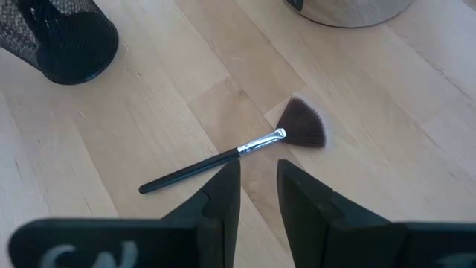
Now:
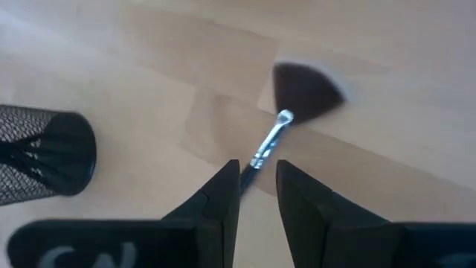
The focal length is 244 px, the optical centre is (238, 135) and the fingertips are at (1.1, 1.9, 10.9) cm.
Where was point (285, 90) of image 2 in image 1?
[290, 116]
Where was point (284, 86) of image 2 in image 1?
[291, 113]
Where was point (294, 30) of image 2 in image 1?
[318, 84]
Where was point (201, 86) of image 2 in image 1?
[233, 76]
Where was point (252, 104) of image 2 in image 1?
[262, 111]
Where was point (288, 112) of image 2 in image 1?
[284, 131]
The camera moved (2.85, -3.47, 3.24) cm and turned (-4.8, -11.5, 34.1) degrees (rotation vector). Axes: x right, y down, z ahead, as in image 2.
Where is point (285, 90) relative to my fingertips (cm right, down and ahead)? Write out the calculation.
Match in image 1: (290, 116)
Lens distortion: small
With the camera's turn undone = (290, 116) rotated by (4.8, 11.5, -34.1) degrees = (315, 52)
Disparity in y = 52 - 90 = -38 px
Pixels from centre = 52 - 135 = -83 px
Depth = (focal length * move down - pixels from centre * move ahead) / disparity = (244 * (-3.47) - (-83) * 3.24) / (-38) = (-846.68 - (-268.92)) / (-38) = -577.76 / (-38) = 15.2 cm
Right of the camera = (x - centre x) * depth / focal length = (285 - 238) * 15.2 / 244 = 2.9 cm
Down from the camera = (y - centre y) * depth / focal length = (90 - 135) * 15.2 / 244 = -2.8 cm
Offset = (right, down, depth) - fingertips = (2.9, -2.8, 15.2) - (1.1, 1.9, 10.9) = (1.8, -4.7, 4.3) cm
If I closed now, would that point be between the fingertips? no
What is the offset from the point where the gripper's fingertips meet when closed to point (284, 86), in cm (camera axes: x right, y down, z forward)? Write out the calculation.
Match in image 1: (291, 113)
Lens distortion: small
With the camera's turn undone = (291, 113) rotated by (4.8, 11.5, -34.1) degrees = (314, 48)
Disparity in y = 48 - 86 = -38 px
Pixels from centre = 48 - 135 = -87 px
Depth = (focal length * move down - pixels from centre * move ahead) / disparity = (244 * (-3.47) - (-87) * 3.24) / (-38) = (-846.68 - (-281.88)) / (-38) = -564.8 / (-38) = 14.9 cm
Right of the camera = (x - centre x) * depth / focal length = (284 - 238) * 14.9 / 244 = 2.8 cm
Down from the camera = (y - centre y) * depth / focal length = (86 - 135) * 14.9 / 244 = -3.0 cm
Offset = (right, down, depth) - fingertips = (2.8, -3.0, 14.9) - (1.1, 1.9, 10.9) = (1.7, -4.9, 4.0) cm
If I closed now, would that point be between the fingertips? no
